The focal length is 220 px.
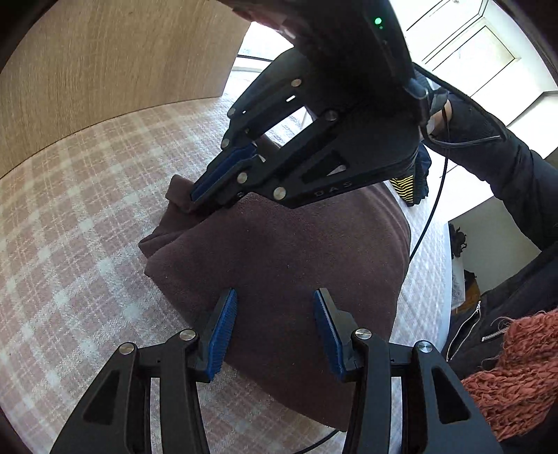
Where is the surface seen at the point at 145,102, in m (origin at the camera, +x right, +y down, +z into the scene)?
(-0.158, -0.166, 0.187)

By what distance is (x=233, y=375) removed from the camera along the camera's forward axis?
13.5cm

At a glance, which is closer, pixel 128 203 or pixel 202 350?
pixel 202 350

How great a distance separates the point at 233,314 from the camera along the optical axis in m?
0.13

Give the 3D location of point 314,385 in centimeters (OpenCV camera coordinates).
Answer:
(2.8, 10.3, 12.2)

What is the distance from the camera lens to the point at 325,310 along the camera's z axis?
110 millimetres

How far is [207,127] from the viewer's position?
23.3cm

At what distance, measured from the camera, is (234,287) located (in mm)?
138

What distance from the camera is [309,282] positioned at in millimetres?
148

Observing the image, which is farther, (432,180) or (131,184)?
(432,180)

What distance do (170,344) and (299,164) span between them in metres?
0.11

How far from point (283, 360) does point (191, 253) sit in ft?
0.31

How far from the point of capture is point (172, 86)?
7.80 inches

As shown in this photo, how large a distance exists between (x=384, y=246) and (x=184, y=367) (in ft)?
0.60

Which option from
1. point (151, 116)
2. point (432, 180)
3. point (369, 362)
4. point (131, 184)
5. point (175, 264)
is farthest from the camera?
point (432, 180)

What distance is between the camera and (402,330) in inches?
10.08

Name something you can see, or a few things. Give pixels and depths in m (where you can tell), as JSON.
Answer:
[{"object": "orange knit", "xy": [516, 377]}, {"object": "dark brown garment", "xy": [296, 251], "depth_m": 0.154}, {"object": "wooden panel", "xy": [105, 63]}, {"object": "plaid bedspread", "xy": [77, 217]}, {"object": "black cable", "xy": [431, 216]}]

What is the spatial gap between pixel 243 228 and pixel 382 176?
0.10 meters
